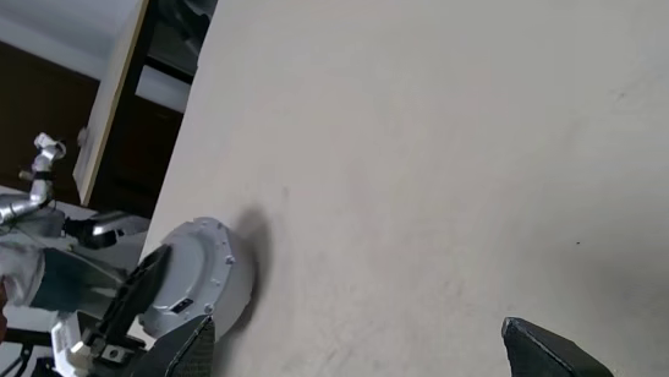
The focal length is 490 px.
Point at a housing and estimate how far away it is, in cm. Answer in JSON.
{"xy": [203, 274], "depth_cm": 31.9}
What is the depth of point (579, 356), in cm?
8.0
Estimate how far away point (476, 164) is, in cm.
21.0
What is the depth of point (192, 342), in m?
0.091
